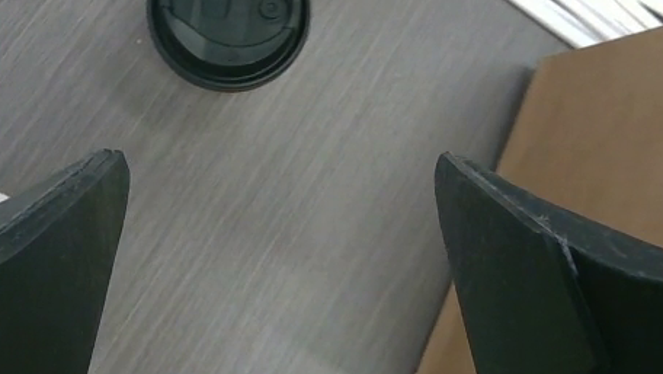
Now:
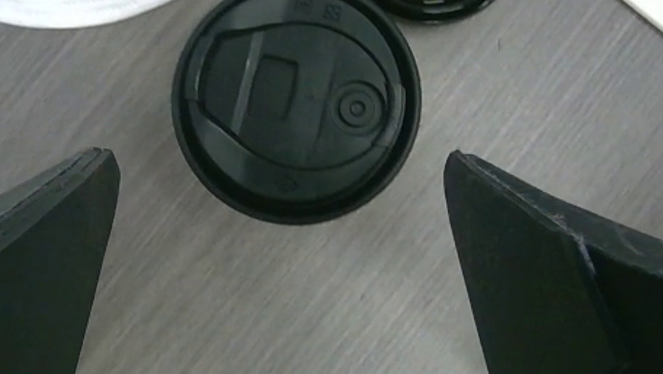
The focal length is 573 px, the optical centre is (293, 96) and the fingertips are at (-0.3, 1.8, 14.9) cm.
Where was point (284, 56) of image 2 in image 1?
out of view
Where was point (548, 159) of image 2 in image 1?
[404, 63]
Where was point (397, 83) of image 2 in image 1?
out of view
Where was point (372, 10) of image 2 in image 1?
out of view
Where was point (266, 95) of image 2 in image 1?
[212, 2]
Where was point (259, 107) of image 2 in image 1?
[208, 10]
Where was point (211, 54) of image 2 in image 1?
out of view
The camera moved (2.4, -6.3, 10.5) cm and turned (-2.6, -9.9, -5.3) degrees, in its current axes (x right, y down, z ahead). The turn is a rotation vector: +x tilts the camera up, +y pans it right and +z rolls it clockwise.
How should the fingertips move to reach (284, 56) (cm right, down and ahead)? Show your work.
Same point in image 1: out of view, so can't triangulate
Depth ≈ 19.2 cm
Right of the camera = (x - centre x) × depth / focal length = (284 - 293) × 19.2 / 573 = -0.3 cm
Down from the camera = (y - centre y) × depth / focal length = (56 - 96) × 19.2 / 573 = -1.3 cm
Offset = (right, down, depth) - fingertips = (-0.3, -1.3, 19.2) - (-0.3, 1.8, 14.9) = (0.0, -3.1, 4.3) cm
If I closed now, would that point be between the fingertips? no
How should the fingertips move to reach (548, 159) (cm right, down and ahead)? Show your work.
Same point in image 1: (404, 63)
Lens distortion: small
Corrected for the turn = (404, 63) rotated by (2.6, 9.9, 5.3) degrees = (516, 50)
Shift in y = 50 - 159 = -109 px
Pixels from centre = 50 - 96 = -46 px
Depth = (focal length × move down - pixels from centre × move ahead) / shift = (573 × (-6.3) - (-46) × 10.5) / (-109) = (-3609.9 - (-483)) / (-109) = -3126.9 / (-109) = 28.7 cm
Right of the camera = (x - centre x) × depth / focal length = (548 - 293) × 28.7 / 573 = 12.8 cm
Down from the camera = (y - centre y) × depth / focal length = (159 - 96) × 28.7 / 573 = 3.2 cm
Offset = (right, down, depth) - fingertips = (12.8, 3.2, 28.7) - (-0.3, 1.8, 14.9) = (13.1, 1.4, 13.8) cm
If I closed now, would that point be between the fingertips? no
